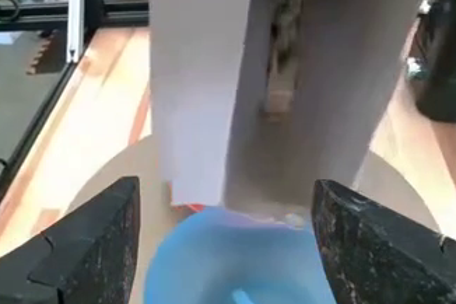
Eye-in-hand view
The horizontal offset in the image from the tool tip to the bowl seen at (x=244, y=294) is 39 mm right.
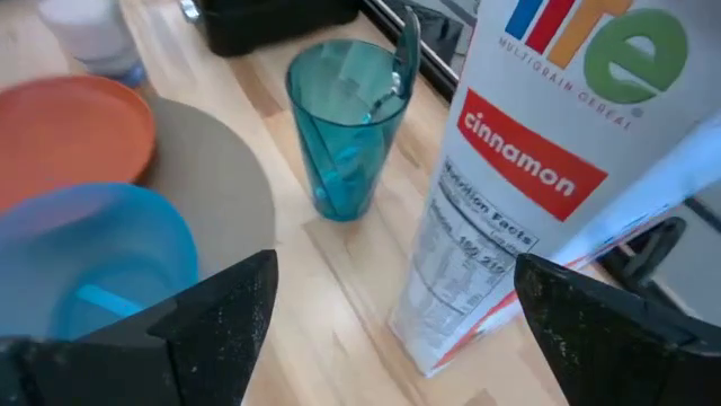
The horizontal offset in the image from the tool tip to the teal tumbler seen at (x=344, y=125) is 26 mm left.
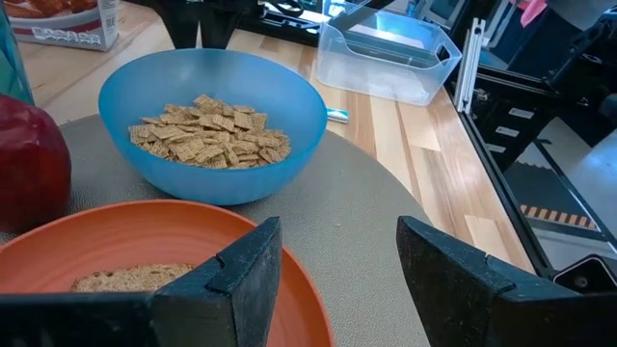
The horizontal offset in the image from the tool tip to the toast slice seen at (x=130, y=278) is 119 mm left.
